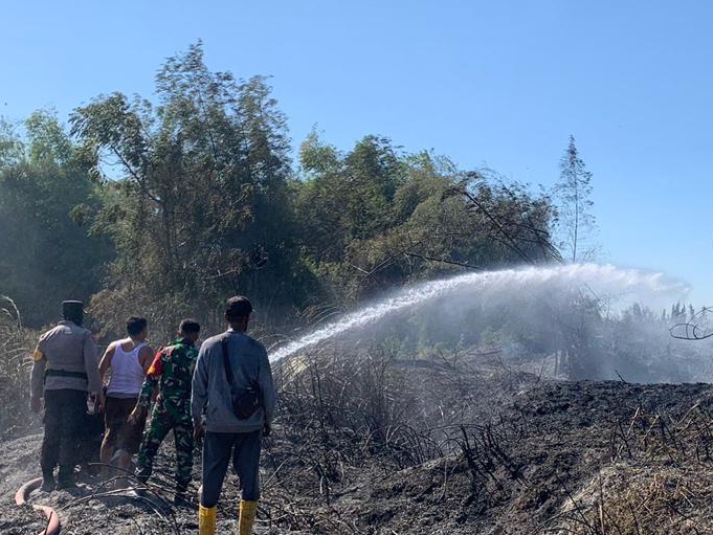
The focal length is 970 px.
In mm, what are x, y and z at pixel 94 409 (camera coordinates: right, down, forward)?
(-2453, 1340, 9547)

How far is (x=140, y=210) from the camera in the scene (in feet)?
74.9

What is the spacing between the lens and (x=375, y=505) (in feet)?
28.5

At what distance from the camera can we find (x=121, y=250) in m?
23.9

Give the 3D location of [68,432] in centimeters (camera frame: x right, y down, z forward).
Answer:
(-259, 149, 918)

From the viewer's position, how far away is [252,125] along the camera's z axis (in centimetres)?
2296

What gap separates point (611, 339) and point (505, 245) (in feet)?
12.7

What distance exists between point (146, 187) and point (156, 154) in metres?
0.84

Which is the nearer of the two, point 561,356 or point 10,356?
point 10,356

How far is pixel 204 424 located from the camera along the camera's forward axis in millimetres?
6767

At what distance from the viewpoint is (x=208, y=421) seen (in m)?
6.71

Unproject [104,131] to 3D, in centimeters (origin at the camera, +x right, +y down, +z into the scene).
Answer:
(-562, -307, 2236)

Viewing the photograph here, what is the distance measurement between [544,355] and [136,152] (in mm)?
10283

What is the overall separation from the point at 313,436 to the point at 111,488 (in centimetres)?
323

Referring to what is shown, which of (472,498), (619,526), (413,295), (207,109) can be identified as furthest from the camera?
(207,109)

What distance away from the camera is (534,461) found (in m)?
9.02

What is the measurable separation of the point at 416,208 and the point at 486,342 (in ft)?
11.6

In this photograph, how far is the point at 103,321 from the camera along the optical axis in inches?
861

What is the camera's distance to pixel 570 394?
12.7 metres

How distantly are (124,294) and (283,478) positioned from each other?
12787mm

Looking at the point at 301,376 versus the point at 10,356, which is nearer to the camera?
the point at 301,376

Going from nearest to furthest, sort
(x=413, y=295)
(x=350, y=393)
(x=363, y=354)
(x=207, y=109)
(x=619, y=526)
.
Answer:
(x=619, y=526)
(x=350, y=393)
(x=363, y=354)
(x=413, y=295)
(x=207, y=109)

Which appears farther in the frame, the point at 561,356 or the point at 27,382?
the point at 561,356
